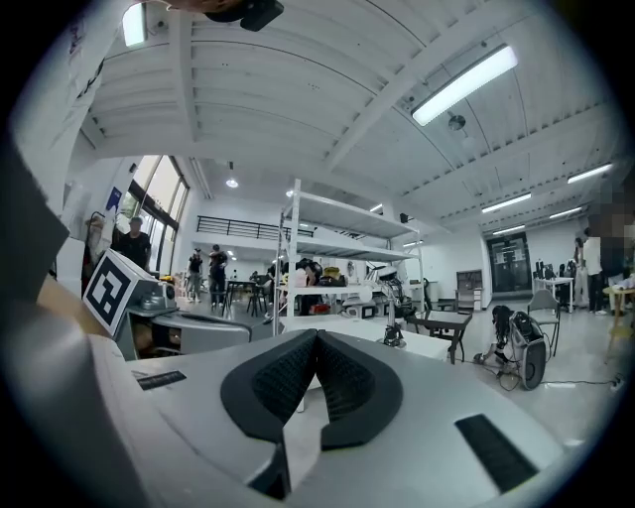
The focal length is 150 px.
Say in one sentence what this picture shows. A gripper's wide-angle view of a large white room with furniture, equipment and people in it.
Roughly how far is the lamp seen at (x=392, y=332) from pixel (x=198, y=191) in the actual scene? 27.4ft
Which is at less depth: pixel (x=216, y=205) or pixel (x=315, y=304)? pixel (x=315, y=304)
Which is closer to where the photo was taken from, the lamp seen at (x=392, y=332) or pixel (x=193, y=210)? the lamp seen at (x=392, y=332)
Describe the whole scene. A wide fisheye view shows a bright indoor workspace with a white beamed ceiling, long lights and tall windows on the left. A gripper with dark ridged fingers fills the foreground, with shelving, tables and a wheeled device beyond it. Several people are standing in the background on both sides.
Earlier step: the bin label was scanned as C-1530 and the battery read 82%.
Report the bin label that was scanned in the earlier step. The scanned bin label was C-1530.
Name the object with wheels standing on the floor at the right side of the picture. A wheeled device with cables
